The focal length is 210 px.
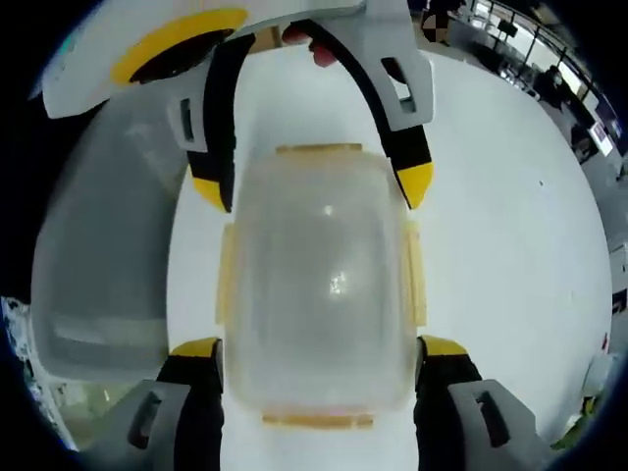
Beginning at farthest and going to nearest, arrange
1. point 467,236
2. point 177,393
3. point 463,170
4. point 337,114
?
point 337,114, point 463,170, point 467,236, point 177,393

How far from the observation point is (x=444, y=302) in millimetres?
166

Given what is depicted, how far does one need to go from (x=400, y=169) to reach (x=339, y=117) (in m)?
0.20

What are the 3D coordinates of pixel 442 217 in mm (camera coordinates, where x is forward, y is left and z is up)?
(192, -132, 26)

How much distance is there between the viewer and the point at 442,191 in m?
0.20

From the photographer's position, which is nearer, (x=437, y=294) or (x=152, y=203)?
(x=437, y=294)

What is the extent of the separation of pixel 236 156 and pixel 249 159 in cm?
2.2

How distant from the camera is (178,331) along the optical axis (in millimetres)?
174

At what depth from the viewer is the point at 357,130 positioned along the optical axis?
0.23m

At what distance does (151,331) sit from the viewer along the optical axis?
17.1 cm

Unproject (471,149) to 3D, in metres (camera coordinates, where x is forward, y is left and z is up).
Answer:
(0.220, -0.225, 0.136)

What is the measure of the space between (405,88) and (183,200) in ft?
1.26

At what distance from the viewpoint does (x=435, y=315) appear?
163 millimetres

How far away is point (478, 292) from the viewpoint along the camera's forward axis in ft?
0.54

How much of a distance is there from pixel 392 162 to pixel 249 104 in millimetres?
300

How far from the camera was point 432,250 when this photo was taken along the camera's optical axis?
0.18m

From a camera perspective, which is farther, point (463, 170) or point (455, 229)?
point (463, 170)
